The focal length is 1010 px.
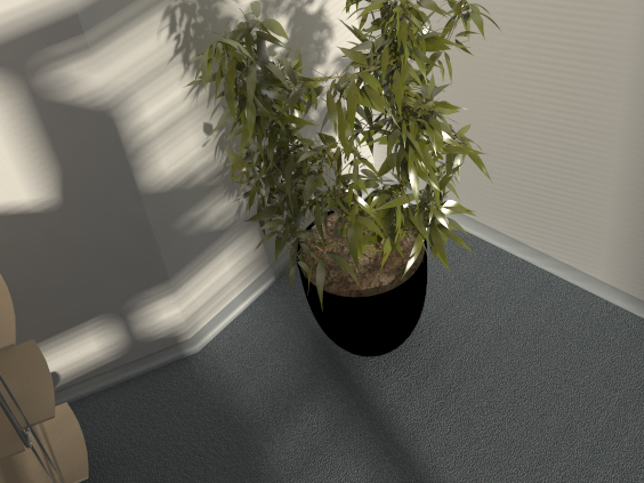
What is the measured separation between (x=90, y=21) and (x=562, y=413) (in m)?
1.44

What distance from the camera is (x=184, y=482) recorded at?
98.7 inches

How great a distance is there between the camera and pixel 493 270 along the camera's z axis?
9.36 feet

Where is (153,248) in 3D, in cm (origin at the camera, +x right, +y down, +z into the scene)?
(-41, 2, 252)

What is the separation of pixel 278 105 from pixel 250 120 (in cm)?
17

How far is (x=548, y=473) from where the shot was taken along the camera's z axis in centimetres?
239

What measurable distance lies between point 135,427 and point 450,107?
118 centimetres

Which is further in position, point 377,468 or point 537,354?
point 537,354

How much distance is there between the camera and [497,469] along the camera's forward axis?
241 cm

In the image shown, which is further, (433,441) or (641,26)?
(433,441)

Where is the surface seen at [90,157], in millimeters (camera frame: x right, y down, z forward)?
(-504, -186, 2280)

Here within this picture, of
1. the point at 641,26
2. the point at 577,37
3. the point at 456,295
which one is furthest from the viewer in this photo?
the point at 456,295

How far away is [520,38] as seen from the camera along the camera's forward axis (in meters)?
2.39

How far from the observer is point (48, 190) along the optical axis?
229 centimetres

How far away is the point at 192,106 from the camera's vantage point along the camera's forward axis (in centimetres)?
241

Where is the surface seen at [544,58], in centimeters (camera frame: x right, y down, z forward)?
(53, -44, 237)

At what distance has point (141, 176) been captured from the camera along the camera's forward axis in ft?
7.79

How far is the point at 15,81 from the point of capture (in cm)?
209

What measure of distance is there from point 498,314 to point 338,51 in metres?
0.84

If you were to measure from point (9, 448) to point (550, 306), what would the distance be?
1.41m

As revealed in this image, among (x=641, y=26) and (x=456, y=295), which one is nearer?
(x=641, y=26)

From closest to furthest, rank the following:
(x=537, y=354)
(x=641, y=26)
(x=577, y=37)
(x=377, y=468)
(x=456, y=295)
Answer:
(x=641, y=26), (x=577, y=37), (x=377, y=468), (x=537, y=354), (x=456, y=295)

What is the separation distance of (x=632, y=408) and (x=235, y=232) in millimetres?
1127
